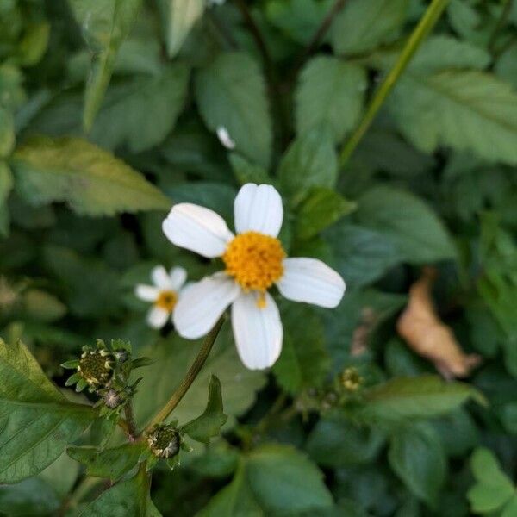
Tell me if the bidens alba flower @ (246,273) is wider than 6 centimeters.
No.
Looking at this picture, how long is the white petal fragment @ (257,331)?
1.3 centimeters.
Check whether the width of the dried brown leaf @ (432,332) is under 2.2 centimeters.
Yes.
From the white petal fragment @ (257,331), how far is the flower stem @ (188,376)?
2.5 centimeters.
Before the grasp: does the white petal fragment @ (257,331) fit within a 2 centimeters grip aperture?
Yes.
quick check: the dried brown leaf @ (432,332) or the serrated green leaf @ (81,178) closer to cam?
The serrated green leaf.
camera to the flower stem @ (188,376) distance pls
14.8 centimeters.
